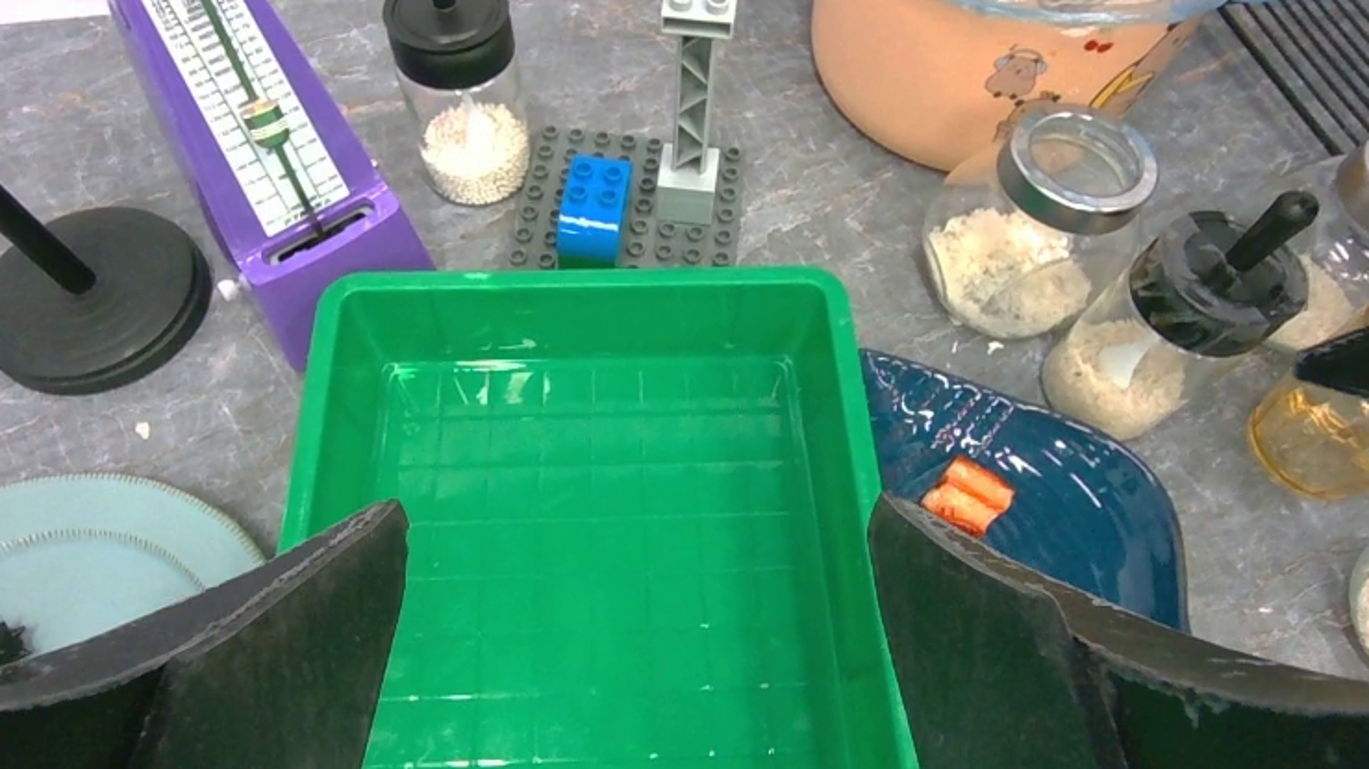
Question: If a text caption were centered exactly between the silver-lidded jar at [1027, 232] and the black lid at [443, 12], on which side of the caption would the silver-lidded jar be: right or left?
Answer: right

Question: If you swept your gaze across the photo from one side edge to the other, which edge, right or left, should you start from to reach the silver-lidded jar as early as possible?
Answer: right

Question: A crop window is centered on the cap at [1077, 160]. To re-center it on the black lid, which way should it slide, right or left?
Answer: left

